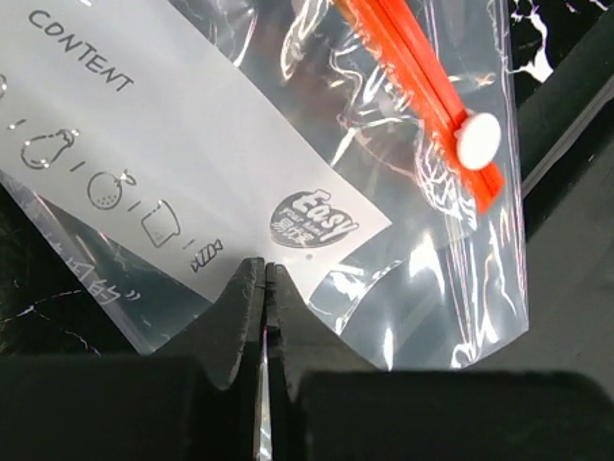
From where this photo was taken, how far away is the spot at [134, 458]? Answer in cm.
Depth: 3.1 centimetres.
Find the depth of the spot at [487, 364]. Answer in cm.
Depth: 20.2 centimetres.
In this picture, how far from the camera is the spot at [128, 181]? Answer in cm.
The spot at [128, 181] sits about 12.8 centimetres away.
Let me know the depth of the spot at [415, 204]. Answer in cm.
16.9 centimetres.
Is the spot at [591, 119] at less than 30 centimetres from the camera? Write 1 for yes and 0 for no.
1
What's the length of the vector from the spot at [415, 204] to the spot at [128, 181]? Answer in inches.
Close to 3.5 inches.
